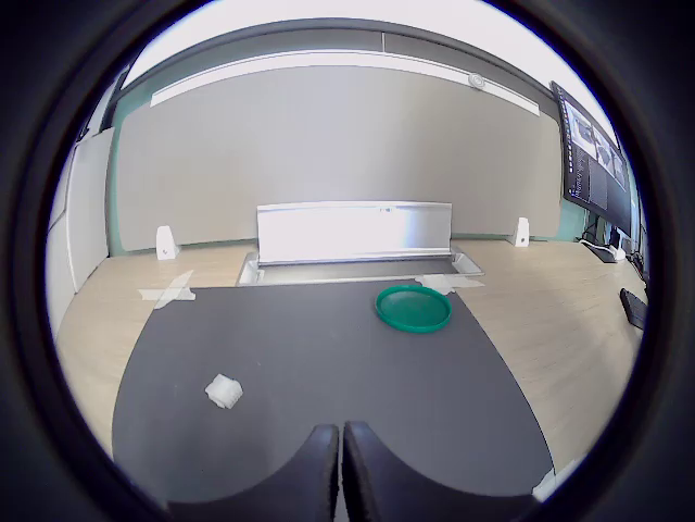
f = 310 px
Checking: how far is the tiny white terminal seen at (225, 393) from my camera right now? 20.4 centimetres
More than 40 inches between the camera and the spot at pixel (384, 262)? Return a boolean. false
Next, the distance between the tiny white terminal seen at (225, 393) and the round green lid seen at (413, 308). 22.3 centimetres
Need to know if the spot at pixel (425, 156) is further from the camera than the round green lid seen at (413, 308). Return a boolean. true
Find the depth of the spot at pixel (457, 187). 47.6 centimetres
